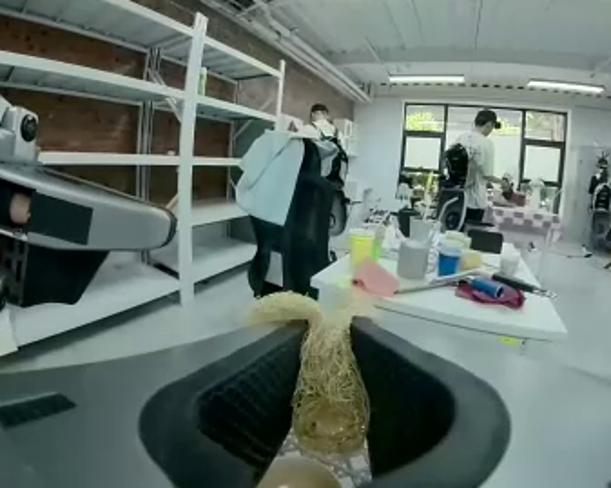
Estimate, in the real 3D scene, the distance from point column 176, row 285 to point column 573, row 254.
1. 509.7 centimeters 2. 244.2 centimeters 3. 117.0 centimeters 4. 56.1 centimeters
1

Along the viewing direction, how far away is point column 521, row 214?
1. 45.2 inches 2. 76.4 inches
2

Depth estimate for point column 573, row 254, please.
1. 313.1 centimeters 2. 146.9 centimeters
1

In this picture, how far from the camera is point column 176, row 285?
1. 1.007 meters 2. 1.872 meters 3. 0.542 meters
2

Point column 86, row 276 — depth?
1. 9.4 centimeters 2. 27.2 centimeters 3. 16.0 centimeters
3

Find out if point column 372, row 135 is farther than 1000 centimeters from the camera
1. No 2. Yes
1

